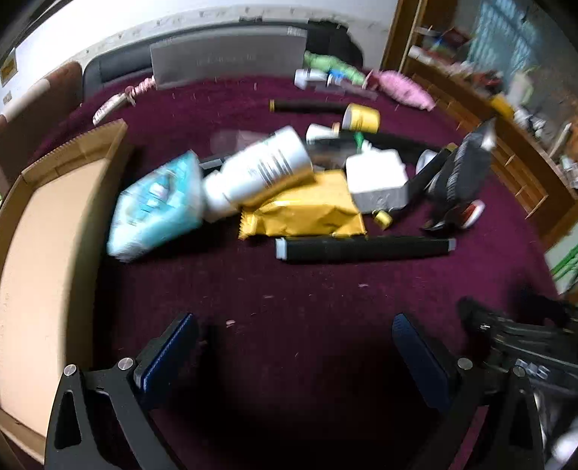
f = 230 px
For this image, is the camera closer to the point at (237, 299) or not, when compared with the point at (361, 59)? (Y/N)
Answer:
Y
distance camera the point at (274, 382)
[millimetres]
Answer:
Somewhere near 101 mm.
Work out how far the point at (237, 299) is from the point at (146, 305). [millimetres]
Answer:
59 mm
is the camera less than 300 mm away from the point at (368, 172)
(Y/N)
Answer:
Y
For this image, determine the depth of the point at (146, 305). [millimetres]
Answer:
Maybe 116 mm.
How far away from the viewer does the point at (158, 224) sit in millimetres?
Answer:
Close to 116 mm.
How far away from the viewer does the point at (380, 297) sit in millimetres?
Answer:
136 mm.
